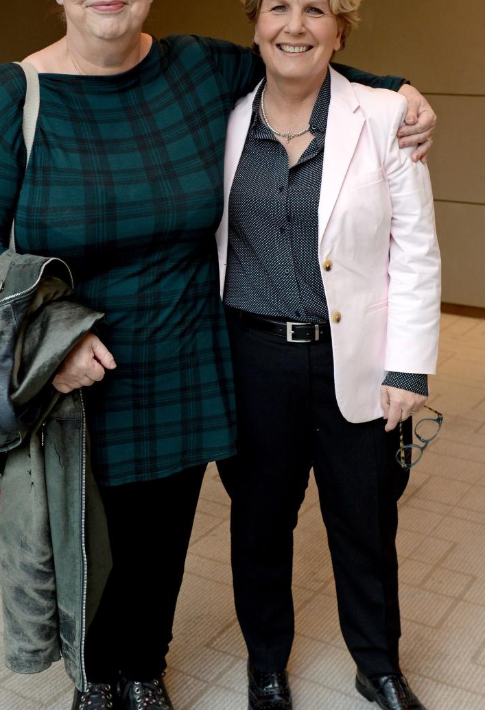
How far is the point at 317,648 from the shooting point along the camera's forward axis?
8.32ft

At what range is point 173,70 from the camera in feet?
6.20

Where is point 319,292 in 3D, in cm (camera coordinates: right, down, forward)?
(16, -13, 192)

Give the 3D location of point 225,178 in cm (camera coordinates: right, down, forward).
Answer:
(-4, -37, 194)

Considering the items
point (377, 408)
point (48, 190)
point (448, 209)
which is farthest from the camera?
point (448, 209)

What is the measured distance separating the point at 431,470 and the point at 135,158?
226 centimetres

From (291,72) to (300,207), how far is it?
0.87 feet

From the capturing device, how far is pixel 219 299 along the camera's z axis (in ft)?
6.56

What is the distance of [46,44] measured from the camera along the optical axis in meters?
6.66

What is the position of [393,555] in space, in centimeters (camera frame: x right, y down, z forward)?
(34, 46, 219)

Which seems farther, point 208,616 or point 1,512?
point 208,616

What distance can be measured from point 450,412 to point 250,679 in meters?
2.20

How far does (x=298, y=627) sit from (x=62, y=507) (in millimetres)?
1084

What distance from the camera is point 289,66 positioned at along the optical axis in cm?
184

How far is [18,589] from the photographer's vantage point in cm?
182

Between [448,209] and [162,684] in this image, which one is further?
[448,209]

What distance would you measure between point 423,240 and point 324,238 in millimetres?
221

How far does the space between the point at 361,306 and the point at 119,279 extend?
1.63ft

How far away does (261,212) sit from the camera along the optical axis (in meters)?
1.91

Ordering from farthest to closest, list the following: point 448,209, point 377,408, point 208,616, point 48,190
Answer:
point 448,209
point 208,616
point 377,408
point 48,190

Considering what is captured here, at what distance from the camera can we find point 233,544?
2242 mm

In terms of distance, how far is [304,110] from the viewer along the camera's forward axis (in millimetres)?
1930
